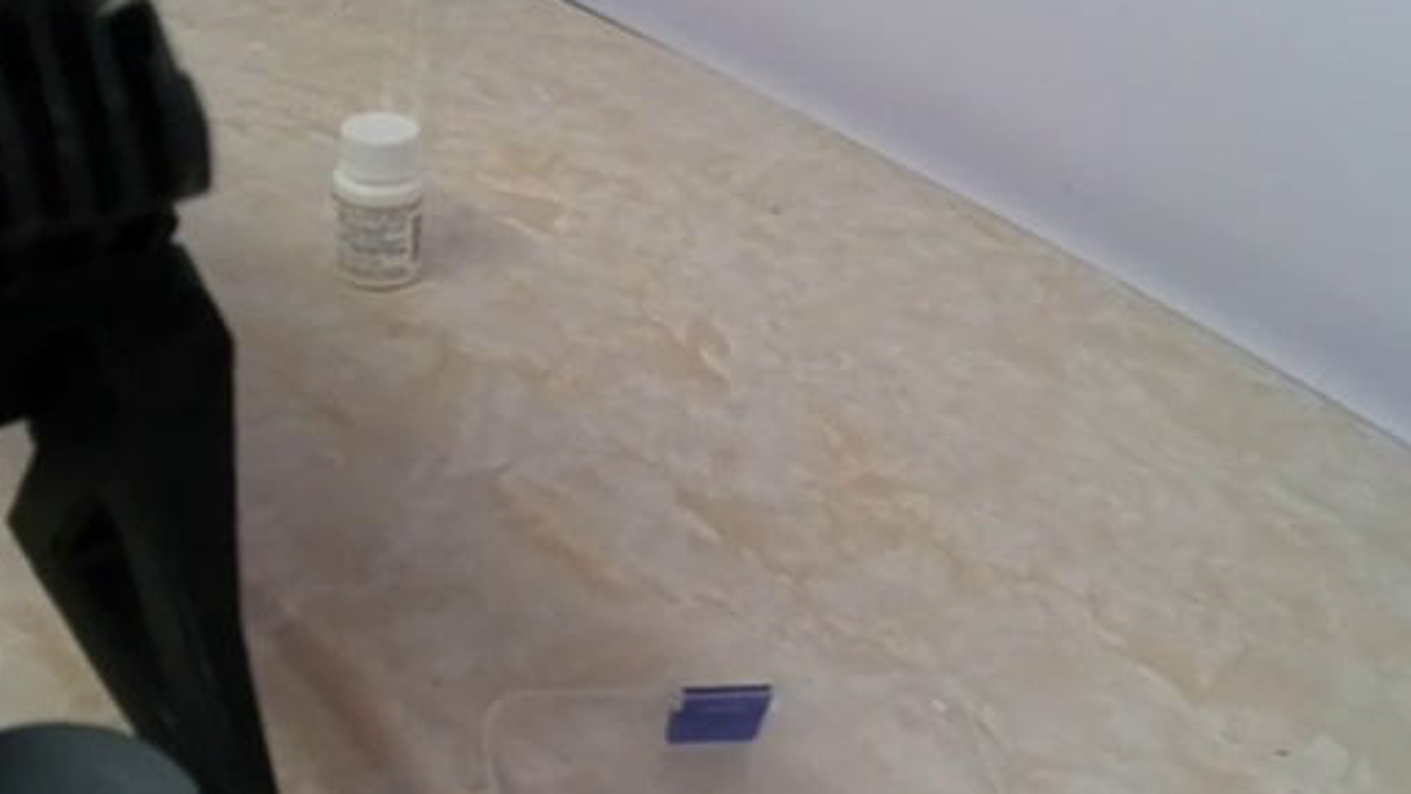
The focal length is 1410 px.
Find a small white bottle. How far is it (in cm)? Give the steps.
Position in the image: (378, 191)
Opposite edges: (378, 114), (378, 288)
Apparent size = 288 - 114 = 174 px
Physical size ≈ 6.4 cm
Depth = focal length × physical size / apparent size = 1410 × 6.4 / 174 = 51.9 cm
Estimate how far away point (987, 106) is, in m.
0.671
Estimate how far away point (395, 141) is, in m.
0.485
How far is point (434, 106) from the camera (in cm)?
65.4
